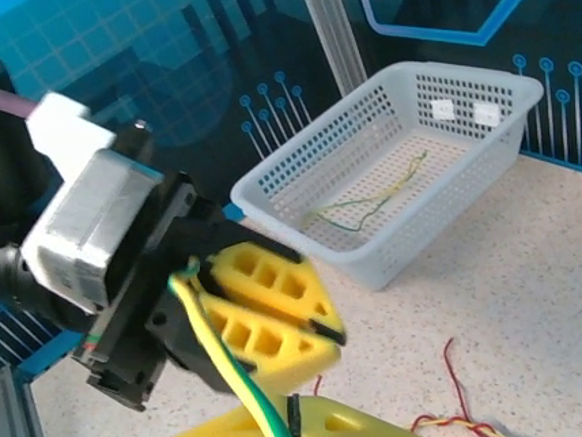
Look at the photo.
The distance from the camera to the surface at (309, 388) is fifty-seven centimetres.
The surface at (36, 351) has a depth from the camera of eighty-one centimetres.
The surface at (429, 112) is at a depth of eighty centimetres.
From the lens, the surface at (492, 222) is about sixty-four centimetres away.
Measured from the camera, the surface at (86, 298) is nineteen centimetres away.
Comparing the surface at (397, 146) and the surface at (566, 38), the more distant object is the surface at (397, 146).
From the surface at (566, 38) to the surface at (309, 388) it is forty-seven centimetres.
